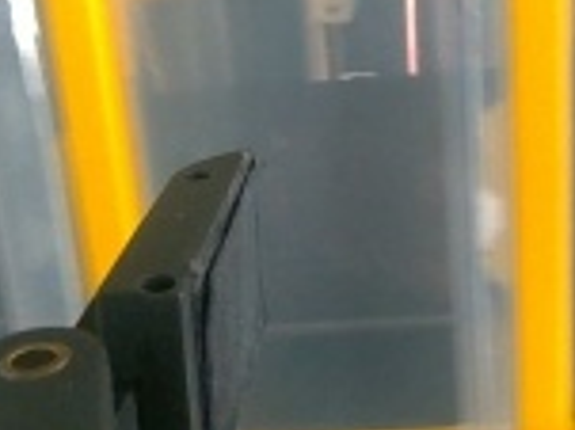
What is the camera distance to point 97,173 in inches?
7.26

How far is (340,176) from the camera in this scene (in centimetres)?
18.3

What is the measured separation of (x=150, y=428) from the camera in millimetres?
81

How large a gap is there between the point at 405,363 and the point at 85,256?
0.077 meters

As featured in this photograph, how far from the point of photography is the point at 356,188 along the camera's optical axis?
0.602ft

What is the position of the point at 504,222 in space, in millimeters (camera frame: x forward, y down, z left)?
(177, 2, -47)

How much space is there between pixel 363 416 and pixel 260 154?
0.067 metres

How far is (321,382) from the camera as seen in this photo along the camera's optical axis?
0.198 meters

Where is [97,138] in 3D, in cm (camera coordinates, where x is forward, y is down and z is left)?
(18.2, -1.6, 4.0)

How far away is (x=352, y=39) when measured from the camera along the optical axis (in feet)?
0.570

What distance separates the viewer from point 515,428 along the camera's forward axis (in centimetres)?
18.6

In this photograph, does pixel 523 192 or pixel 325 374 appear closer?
pixel 523 192

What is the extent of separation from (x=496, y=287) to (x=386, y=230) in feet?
0.090

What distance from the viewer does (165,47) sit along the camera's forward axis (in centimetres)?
18.0

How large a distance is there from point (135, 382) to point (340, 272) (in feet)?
0.371

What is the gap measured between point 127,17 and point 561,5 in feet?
0.297

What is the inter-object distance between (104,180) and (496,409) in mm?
101

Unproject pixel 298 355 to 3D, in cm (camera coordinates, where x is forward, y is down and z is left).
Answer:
(19.7, 3.3, -0.3)

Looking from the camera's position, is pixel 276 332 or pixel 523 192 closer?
pixel 523 192

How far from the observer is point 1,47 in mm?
180
